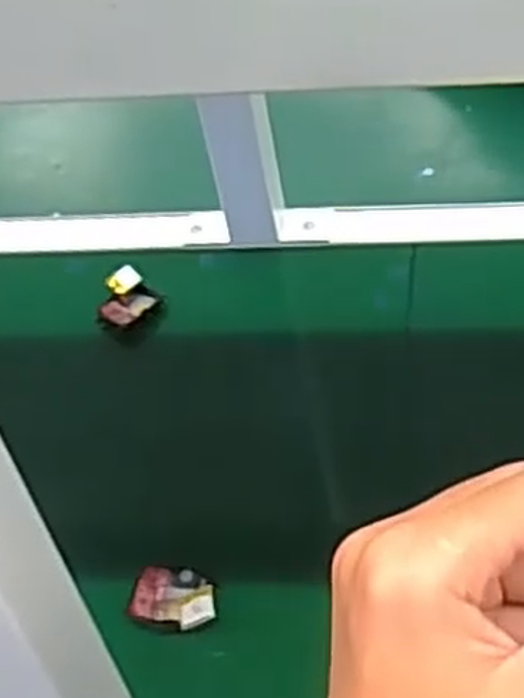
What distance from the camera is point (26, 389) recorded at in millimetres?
728

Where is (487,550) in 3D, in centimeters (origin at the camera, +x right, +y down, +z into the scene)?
(5.7, 5.1, 25.5)

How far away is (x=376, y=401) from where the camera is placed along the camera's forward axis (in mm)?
1143

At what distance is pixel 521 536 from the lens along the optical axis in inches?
10.14

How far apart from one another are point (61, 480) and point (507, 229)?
0.394 meters

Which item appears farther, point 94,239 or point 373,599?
point 94,239

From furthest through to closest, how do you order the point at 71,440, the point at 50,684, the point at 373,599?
1. the point at 71,440
2. the point at 50,684
3. the point at 373,599

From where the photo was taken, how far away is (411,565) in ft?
0.817

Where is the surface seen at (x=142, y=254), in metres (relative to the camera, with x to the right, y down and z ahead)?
(-0.089, -0.071, 0.779)

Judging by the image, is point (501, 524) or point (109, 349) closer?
point (501, 524)

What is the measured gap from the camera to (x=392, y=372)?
1.137 m

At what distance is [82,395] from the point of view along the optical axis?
0.751 m

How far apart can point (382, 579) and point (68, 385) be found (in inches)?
20.64

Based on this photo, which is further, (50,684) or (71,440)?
(71,440)

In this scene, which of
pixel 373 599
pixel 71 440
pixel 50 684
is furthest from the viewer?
pixel 71 440

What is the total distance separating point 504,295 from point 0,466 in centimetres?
81.7

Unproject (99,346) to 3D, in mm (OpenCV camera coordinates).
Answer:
(-117, -2, 758)

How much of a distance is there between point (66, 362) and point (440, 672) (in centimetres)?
53.4

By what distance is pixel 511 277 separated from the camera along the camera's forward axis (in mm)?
1086

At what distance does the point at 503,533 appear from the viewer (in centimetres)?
25.6

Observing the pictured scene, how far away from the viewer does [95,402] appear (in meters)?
0.755

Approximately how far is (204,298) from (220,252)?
0.123 feet

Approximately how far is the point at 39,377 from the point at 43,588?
13.86 inches
